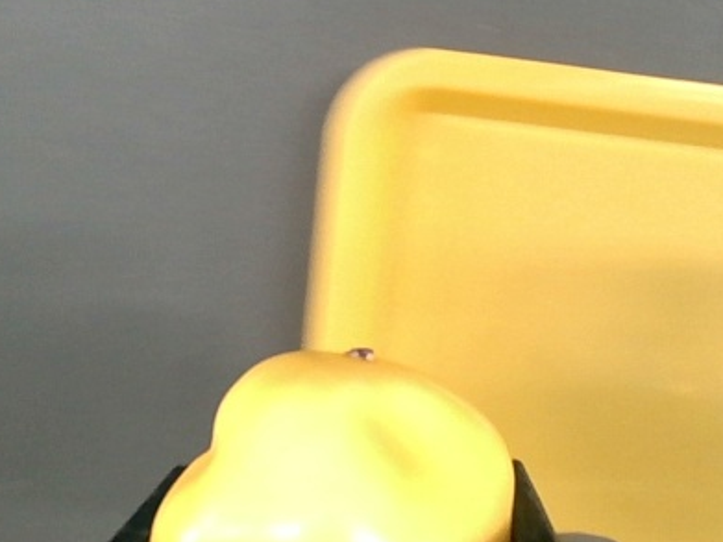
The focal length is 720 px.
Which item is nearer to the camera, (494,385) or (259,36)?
(259,36)

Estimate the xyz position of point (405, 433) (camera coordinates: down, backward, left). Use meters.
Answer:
(0.028, -0.124, -0.008)

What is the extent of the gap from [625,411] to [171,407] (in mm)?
197

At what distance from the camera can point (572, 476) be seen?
12.39 inches

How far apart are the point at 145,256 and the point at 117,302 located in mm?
23

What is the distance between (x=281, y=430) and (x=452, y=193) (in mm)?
183

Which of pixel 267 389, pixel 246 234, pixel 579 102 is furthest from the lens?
pixel 246 234

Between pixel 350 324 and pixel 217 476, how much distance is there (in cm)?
17.1

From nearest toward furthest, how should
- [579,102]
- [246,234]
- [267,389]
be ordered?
[267,389] < [579,102] < [246,234]

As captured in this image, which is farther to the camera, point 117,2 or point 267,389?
point 117,2

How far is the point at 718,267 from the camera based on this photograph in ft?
0.967

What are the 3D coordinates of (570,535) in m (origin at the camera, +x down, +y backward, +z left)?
(0.118, -0.318, -0.093)

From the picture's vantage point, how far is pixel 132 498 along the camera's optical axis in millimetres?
320

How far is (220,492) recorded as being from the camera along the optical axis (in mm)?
117

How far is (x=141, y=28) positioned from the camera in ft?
0.924

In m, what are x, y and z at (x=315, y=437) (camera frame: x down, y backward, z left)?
(0.027, -0.119, 0.008)

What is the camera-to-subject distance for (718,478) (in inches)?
12.36

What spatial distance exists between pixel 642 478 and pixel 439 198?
0.511ft

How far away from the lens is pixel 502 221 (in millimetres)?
290

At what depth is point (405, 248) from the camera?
0.293 metres

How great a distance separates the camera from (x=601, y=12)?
27.4cm

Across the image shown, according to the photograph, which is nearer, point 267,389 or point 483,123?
point 267,389

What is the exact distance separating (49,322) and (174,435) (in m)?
0.071
